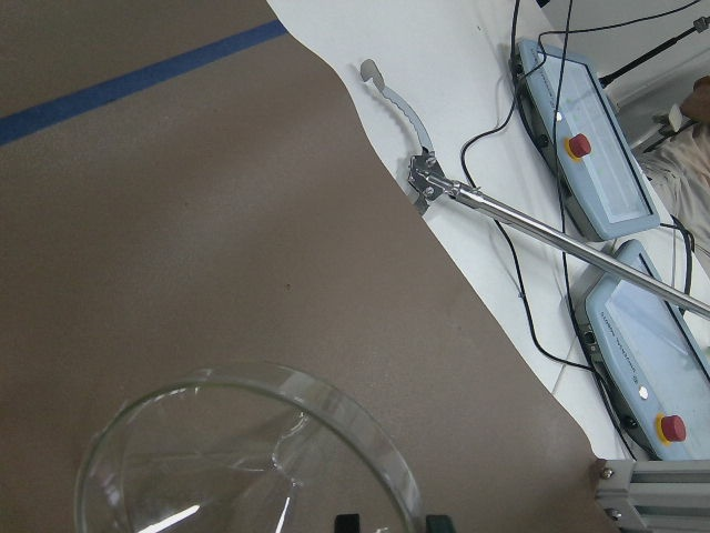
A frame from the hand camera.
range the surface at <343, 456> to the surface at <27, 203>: 174 millimetres
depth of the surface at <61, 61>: 224 millimetres
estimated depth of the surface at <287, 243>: 266 millimetres
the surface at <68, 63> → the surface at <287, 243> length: 126 millimetres
